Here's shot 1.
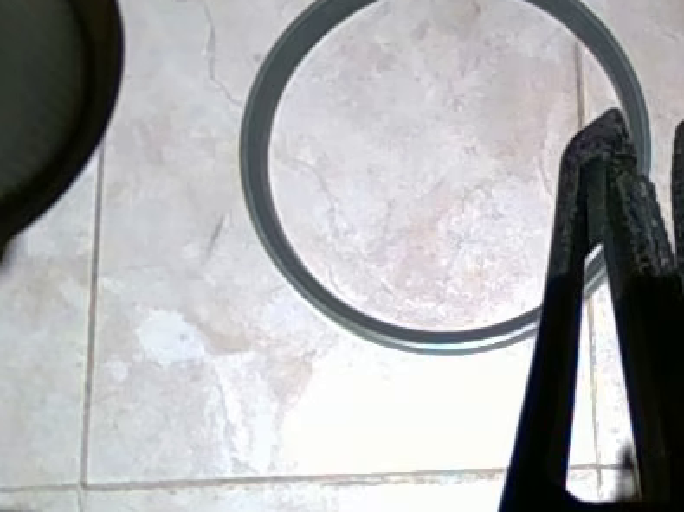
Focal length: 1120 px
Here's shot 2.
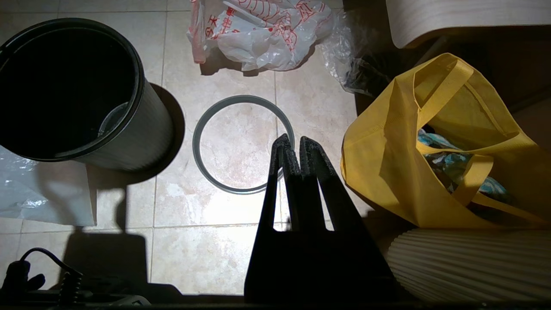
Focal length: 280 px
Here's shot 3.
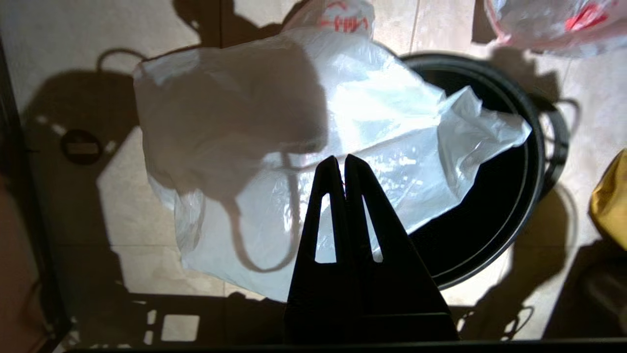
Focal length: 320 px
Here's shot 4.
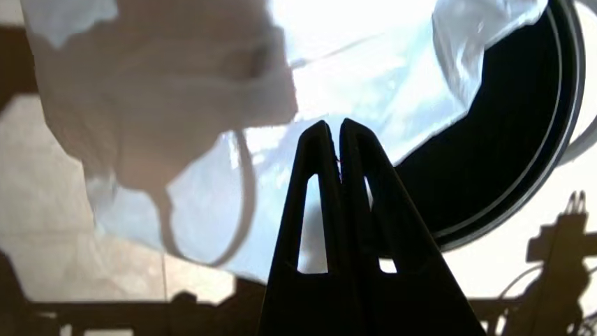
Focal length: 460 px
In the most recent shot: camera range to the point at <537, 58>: 0.36 metres.
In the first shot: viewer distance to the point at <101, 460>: 0.74 metres.
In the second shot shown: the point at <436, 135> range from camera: 0.51 metres.
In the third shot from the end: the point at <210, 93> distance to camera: 0.79 metres.
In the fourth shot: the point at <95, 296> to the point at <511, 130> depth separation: 0.24 metres.
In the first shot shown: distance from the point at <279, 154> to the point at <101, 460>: 0.22 metres.
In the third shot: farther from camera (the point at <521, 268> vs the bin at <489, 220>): The point at <521, 268>.
